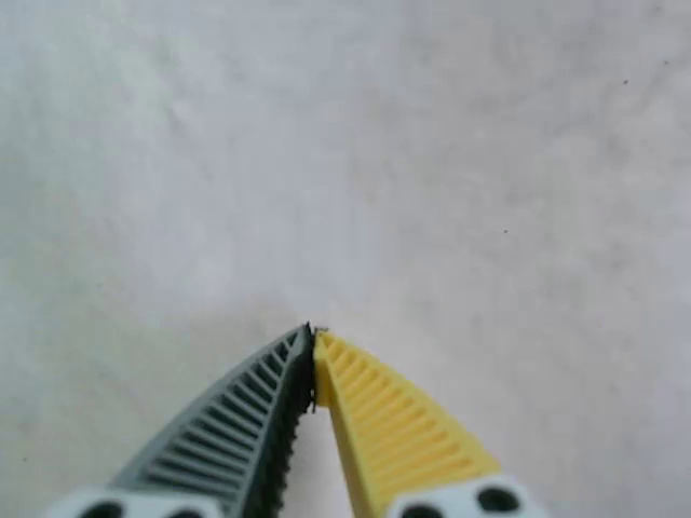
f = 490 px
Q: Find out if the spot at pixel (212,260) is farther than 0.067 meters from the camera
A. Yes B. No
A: A. Yes
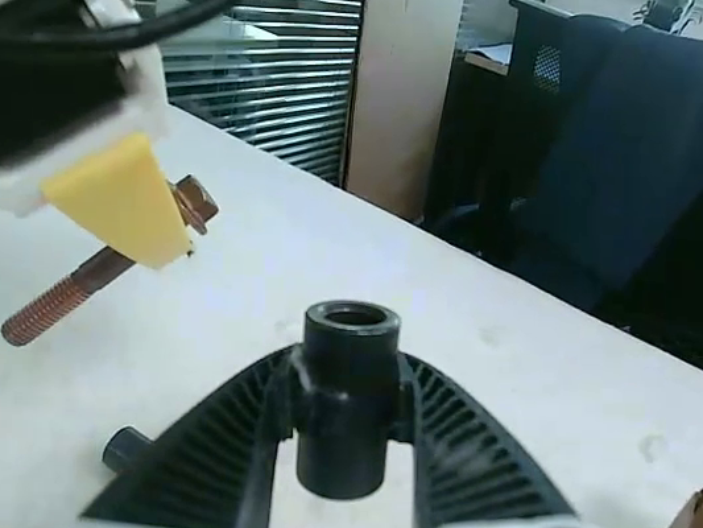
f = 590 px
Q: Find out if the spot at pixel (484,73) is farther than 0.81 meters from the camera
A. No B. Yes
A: B. Yes
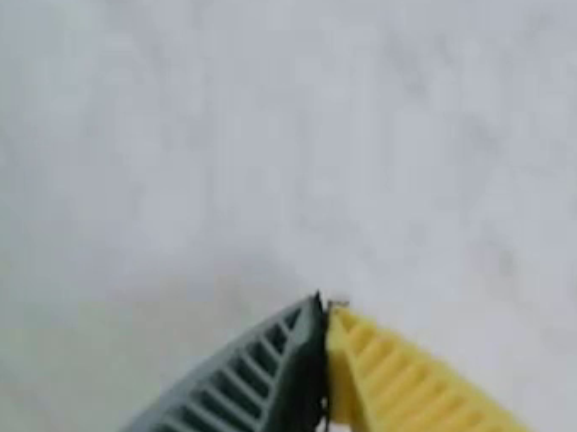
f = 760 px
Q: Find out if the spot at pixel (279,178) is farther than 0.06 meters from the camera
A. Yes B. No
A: A. Yes
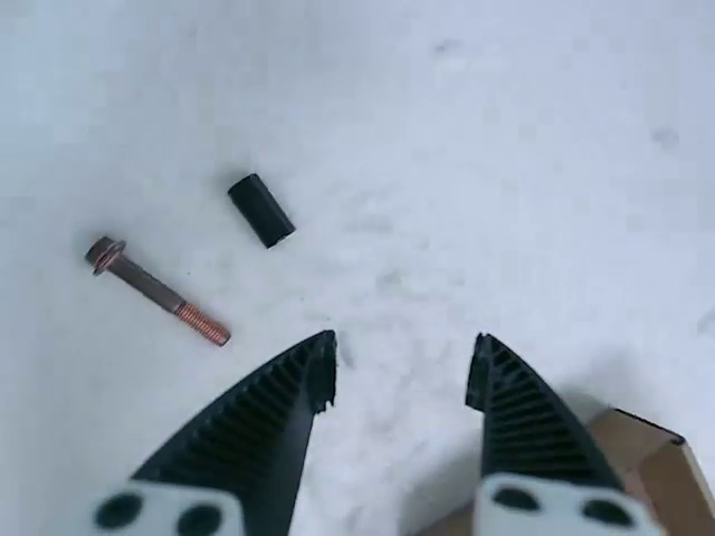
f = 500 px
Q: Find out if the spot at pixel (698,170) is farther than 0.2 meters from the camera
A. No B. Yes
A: B. Yes
